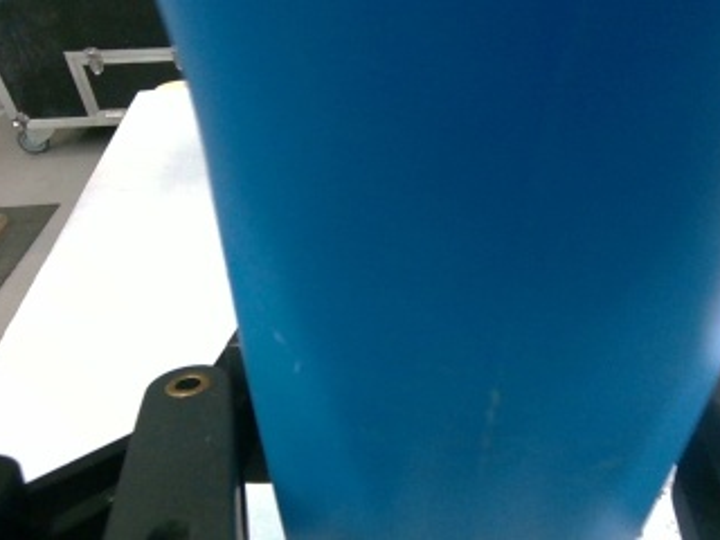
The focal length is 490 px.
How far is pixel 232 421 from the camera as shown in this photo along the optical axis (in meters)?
0.071

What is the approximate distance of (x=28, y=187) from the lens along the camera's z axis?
1638 millimetres

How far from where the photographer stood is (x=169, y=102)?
1.402 ft

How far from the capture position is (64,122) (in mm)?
1715

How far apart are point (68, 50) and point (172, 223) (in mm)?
1669

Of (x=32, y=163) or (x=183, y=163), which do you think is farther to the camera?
(x=32, y=163)

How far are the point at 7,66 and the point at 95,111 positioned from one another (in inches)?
10.25

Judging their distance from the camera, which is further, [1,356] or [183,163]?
[183,163]

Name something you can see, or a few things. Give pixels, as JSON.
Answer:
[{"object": "bottle", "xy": [491, 271]}]

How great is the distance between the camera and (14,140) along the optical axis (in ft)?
6.288

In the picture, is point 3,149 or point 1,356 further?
point 3,149

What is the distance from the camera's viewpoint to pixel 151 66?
161.0 cm

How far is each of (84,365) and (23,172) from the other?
73.80 inches

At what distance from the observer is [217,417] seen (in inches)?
2.80

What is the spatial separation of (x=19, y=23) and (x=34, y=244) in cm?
70.1

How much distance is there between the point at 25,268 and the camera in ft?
4.274

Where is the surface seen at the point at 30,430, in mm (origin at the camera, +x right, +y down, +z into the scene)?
(-113, 55, 176)

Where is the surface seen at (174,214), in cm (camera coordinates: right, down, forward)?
(-10.4, -3.1, 28.2)
